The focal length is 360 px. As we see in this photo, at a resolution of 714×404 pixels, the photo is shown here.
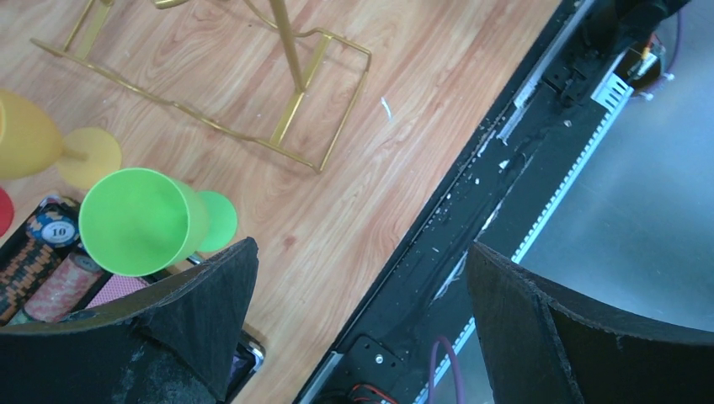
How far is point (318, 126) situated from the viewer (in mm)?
460

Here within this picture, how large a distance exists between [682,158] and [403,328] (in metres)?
0.456

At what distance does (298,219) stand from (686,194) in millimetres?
535

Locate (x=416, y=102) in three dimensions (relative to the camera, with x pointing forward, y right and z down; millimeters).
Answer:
(473, 69, -134)

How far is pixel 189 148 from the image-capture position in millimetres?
444

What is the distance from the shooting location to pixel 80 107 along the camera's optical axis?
0.433 metres

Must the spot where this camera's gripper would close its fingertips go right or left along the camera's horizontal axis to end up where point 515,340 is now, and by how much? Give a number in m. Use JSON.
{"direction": "right", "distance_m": 0.044}

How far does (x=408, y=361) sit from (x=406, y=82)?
0.356 m

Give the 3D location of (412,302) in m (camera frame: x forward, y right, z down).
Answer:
(0.461, 0.063, 0.123)

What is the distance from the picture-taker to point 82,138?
43.0 cm

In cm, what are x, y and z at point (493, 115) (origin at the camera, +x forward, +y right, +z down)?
(48.3, 17.3, -11.9)

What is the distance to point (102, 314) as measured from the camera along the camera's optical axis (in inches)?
2.90

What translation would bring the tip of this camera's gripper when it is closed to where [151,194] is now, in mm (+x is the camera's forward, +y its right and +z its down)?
(184, -194, -28)

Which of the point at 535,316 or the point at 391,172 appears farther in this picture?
the point at 391,172

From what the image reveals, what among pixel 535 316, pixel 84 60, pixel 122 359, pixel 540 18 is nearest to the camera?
pixel 122 359

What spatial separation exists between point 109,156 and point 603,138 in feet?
2.094

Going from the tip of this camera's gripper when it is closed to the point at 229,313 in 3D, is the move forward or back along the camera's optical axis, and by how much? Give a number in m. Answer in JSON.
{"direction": "back", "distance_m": 0.032}

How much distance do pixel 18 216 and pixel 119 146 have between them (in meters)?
0.139

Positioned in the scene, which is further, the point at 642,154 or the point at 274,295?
the point at 642,154

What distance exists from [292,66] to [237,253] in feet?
0.863

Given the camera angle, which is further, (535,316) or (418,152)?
(418,152)

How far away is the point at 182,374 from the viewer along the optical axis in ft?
0.285

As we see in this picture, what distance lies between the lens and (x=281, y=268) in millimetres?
449

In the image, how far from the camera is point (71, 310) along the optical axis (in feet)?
1.306

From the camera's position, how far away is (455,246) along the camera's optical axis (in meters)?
0.469

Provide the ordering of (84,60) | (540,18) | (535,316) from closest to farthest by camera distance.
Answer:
(535,316)
(84,60)
(540,18)

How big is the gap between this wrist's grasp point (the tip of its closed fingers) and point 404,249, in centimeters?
32.7
